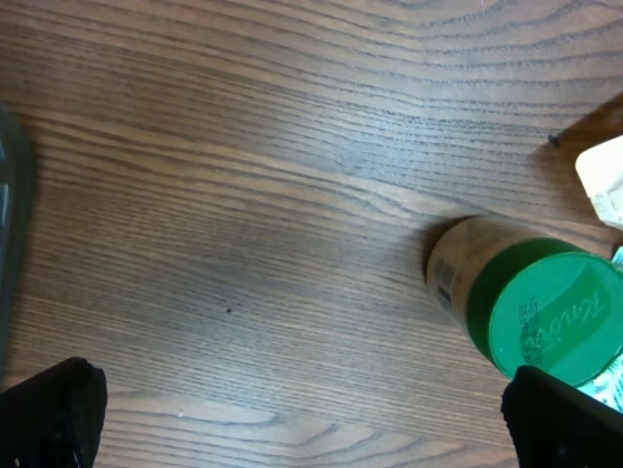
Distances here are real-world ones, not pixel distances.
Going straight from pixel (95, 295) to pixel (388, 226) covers 18.3cm.
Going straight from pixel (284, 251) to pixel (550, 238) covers 13.9cm.
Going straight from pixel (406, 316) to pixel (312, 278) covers 6.6cm.
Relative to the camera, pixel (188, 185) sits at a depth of 24.2cm.
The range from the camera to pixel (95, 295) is 25.2cm.
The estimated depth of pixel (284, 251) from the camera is 25.4cm.
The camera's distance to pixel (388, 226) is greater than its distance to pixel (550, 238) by 6.0cm.
